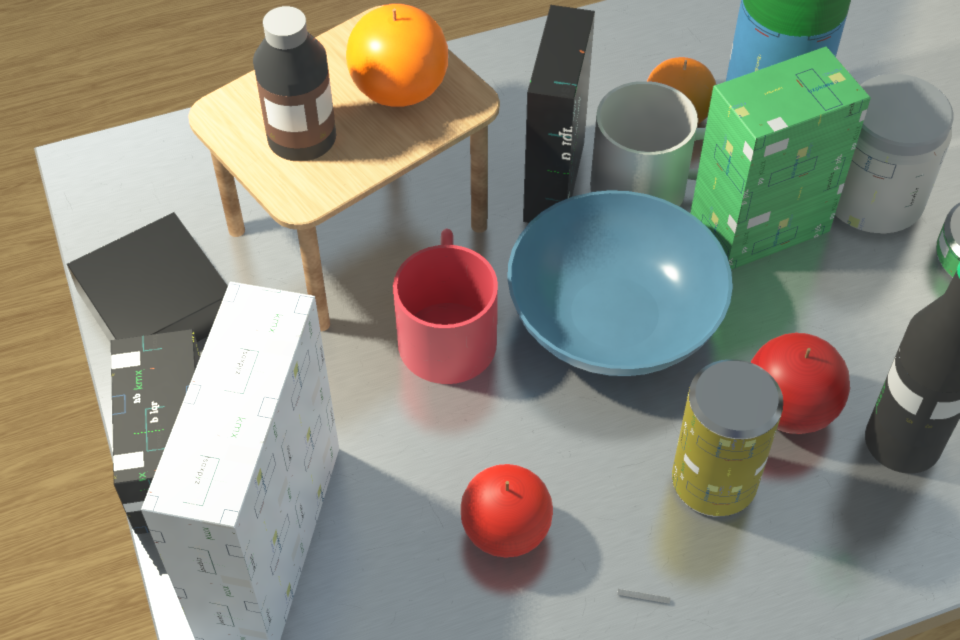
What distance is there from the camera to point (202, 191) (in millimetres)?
1273

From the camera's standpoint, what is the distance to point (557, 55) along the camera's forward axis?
1144mm

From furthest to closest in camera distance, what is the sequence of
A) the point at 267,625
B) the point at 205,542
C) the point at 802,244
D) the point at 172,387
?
the point at 802,244 > the point at 172,387 > the point at 267,625 > the point at 205,542

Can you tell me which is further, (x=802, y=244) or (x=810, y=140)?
(x=802, y=244)

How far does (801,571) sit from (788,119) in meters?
0.341

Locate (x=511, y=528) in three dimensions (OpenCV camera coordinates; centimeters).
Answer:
(2.2, 14.8, 101.9)

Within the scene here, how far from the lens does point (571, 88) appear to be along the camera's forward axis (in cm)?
112.3

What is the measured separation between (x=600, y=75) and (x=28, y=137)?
50.28 inches

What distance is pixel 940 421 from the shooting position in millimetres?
1042

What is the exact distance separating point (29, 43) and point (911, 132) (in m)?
1.729

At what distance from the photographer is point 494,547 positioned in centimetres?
102.8

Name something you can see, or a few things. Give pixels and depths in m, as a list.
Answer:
- box (778, 154): 1.114 m
- jar (896, 154): 1.161 m

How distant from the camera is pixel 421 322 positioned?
3.587 feet

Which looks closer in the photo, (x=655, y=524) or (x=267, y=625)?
(x=267, y=625)

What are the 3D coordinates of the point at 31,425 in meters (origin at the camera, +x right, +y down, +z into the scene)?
(-0.625, 0.147, 1.996)

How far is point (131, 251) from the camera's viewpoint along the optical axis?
1185 mm

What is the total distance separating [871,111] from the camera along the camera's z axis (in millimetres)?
1172

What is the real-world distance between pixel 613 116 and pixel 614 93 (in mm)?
29
